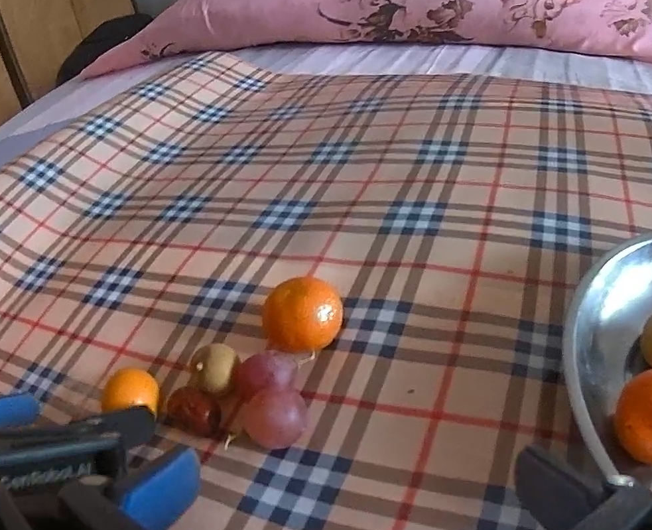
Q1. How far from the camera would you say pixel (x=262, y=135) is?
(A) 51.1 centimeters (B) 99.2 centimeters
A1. (A) 51.1 centimeters

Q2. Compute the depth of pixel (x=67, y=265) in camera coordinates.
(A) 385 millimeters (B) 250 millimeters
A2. (A) 385 millimeters

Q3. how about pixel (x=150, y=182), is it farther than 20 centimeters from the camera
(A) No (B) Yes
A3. (B) Yes

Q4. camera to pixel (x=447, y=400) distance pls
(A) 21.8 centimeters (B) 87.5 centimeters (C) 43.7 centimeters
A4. (A) 21.8 centimeters

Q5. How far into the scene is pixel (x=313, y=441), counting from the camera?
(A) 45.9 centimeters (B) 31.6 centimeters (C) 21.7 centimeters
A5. (C) 21.7 centimeters

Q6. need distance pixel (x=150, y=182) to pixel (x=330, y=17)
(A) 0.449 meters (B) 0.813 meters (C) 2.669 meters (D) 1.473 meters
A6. (A) 0.449 meters

